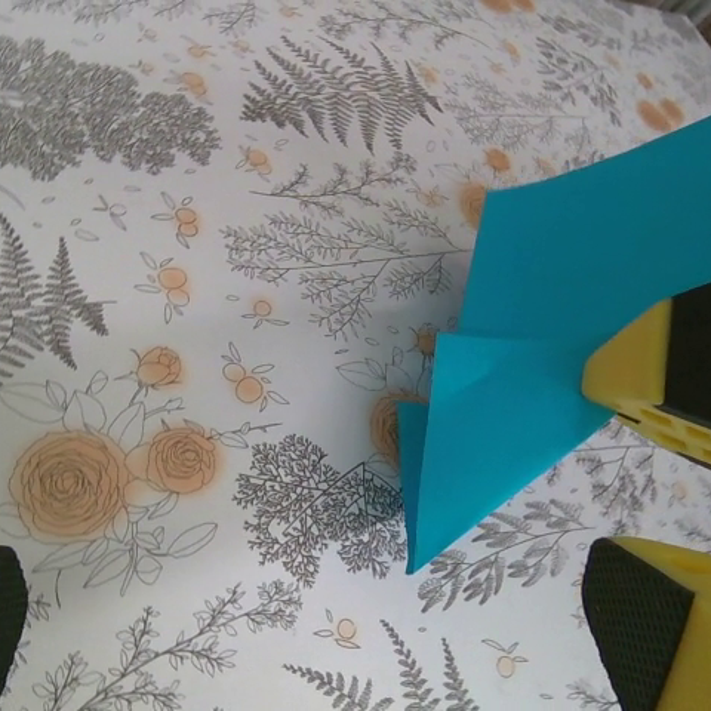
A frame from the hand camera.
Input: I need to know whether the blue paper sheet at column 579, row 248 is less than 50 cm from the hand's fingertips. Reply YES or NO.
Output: YES
